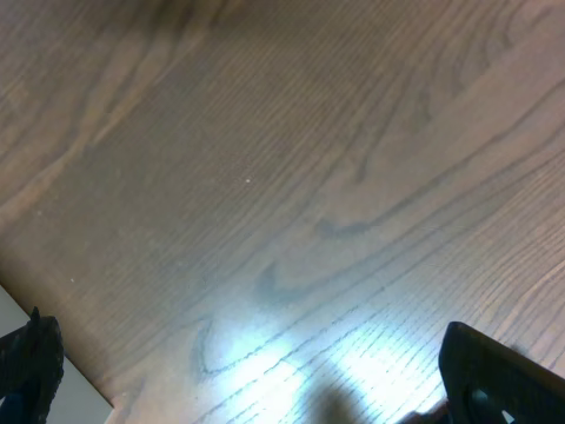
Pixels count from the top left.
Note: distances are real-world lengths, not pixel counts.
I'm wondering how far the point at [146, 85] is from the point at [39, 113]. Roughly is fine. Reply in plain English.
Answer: Close to 4 inches.
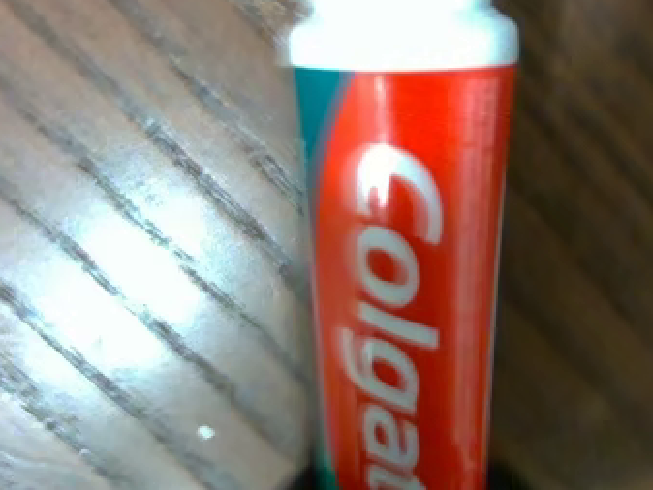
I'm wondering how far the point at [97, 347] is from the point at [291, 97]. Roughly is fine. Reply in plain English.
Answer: Close to 2 inches.
